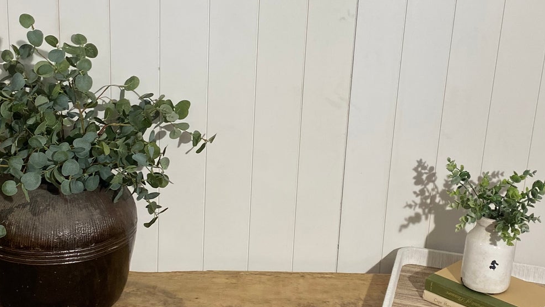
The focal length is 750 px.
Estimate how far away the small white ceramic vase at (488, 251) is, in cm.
176.5
